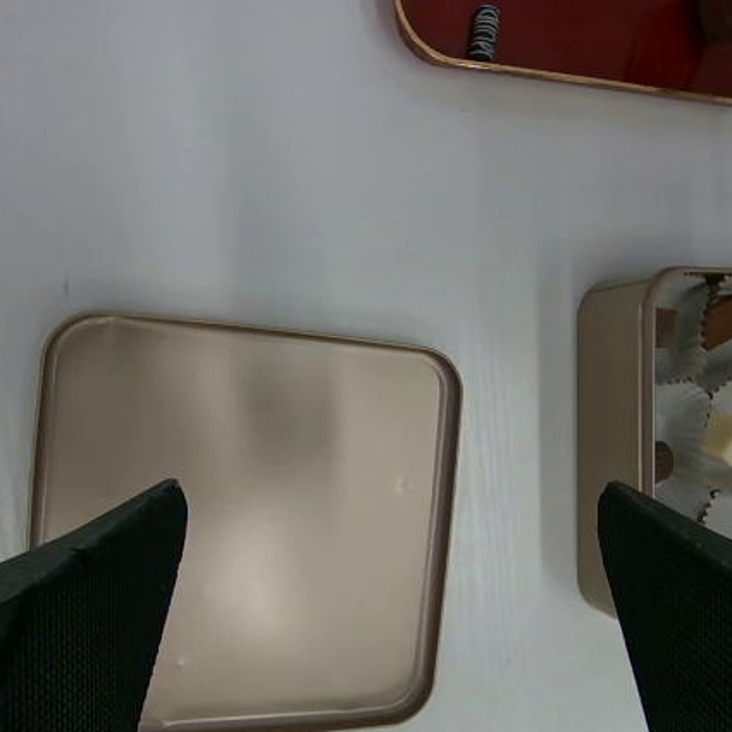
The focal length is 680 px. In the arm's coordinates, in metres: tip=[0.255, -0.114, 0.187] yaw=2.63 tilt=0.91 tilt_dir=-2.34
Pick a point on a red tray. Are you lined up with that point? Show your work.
Red tray: at (617, 43)
Going straight down, the gripper lands at: (276, 452)
Error right in the picture ≈ 0.179 m
Error up in the picture ≈ 0.215 m
Picture right, in the arm's axes = (cos(yaw), sin(yaw)) = (cos(2.63), sin(2.63)) = (-0.872, 0.490)
Picture up, in the arm's axes = (-sin(yaw), cos(yaw)) = (-0.490, -0.872)
Move = error right · picture right + error up · picture up = 0.179 · (-0.872, 0.490) + 0.215 · (-0.490, -0.872) = (-0.261, -0.100) m
New position = tip + move = (0.255, -0.114) + (-0.261, -0.100) = (-0.006, -0.214) m
Distance to move = √((-0.261)² + (-0.100)²) = 0.280 m
Lined up (within 0.02 m)? 0.280 ≥ 0.02, so no
